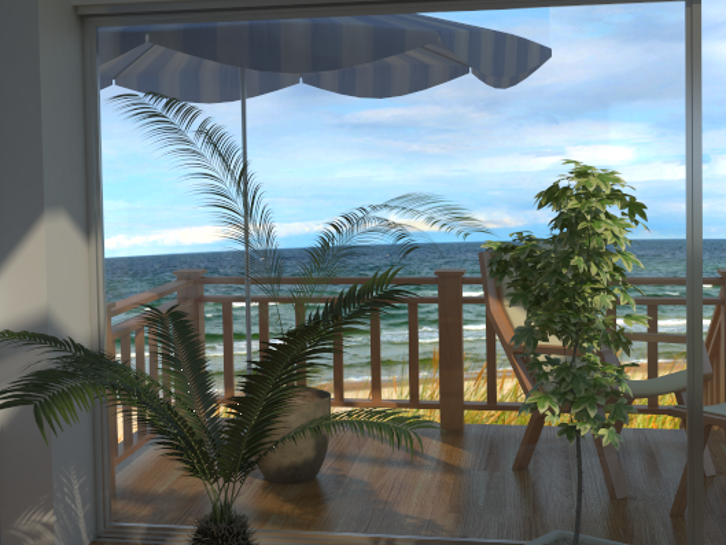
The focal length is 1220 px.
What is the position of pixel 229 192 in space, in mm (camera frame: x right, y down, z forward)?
(-489, -292, 4441)

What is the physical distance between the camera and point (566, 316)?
348cm

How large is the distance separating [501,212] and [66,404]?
1.91 metres

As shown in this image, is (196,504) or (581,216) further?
(196,504)

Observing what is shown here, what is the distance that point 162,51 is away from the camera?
4.42 metres

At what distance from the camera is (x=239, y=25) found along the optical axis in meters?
4.37

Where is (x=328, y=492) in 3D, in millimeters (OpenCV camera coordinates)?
(-128, 801, 4501)

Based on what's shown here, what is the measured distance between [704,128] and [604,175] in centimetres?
753

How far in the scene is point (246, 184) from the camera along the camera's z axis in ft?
14.5

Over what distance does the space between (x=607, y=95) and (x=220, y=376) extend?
1718mm

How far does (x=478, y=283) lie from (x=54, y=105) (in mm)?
1619

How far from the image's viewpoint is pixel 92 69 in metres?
4.46

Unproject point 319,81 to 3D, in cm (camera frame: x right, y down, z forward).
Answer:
(-16, -69, 435)

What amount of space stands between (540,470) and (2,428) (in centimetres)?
189

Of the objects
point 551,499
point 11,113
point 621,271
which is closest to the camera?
point 621,271

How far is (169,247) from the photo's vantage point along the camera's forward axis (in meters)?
4.50

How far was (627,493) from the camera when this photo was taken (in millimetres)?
4347

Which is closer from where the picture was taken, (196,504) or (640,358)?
(640,358)

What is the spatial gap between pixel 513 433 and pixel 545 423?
0.12 metres

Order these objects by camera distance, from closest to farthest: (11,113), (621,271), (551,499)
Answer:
(621,271) → (11,113) → (551,499)

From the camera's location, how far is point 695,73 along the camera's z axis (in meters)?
4.15

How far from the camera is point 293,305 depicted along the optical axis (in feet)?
14.6
